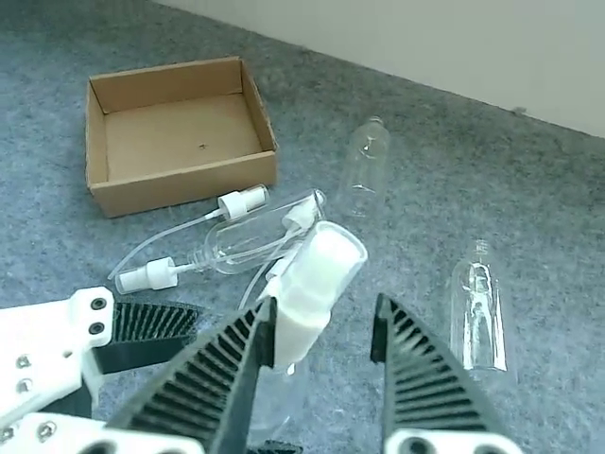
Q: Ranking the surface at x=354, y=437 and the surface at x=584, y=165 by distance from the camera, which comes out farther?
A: The surface at x=584, y=165
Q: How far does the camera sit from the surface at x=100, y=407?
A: 11.0 in
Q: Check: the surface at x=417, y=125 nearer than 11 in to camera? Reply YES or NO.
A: NO
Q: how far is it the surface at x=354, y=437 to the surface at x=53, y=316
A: 7.8 in
